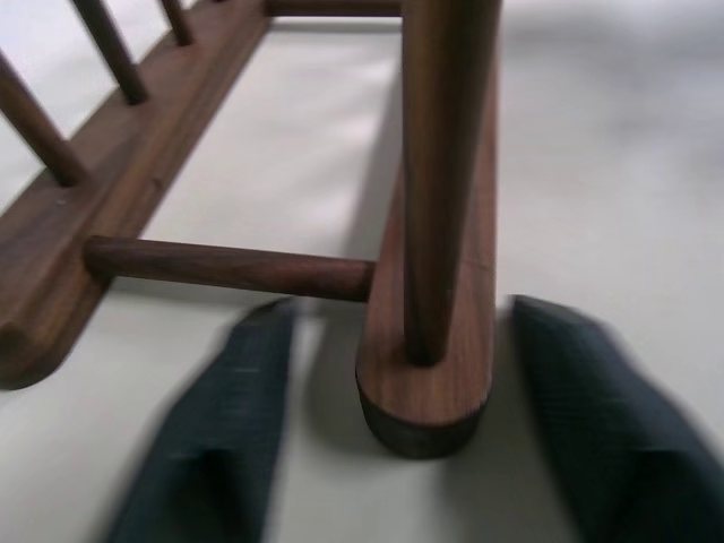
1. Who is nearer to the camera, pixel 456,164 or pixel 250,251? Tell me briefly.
pixel 456,164
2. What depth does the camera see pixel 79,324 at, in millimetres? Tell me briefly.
That's 111 millimetres.
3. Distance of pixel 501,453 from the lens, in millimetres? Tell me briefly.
I'd estimate 85 millimetres.
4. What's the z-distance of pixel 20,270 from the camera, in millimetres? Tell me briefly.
Close to 108 millimetres.
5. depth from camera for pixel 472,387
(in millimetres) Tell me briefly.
80 millimetres or so.
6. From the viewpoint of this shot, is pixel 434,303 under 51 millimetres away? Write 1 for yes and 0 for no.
0
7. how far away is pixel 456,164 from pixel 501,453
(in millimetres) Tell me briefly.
Straight line: 59 millimetres.
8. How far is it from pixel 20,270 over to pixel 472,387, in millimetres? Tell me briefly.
109 millimetres
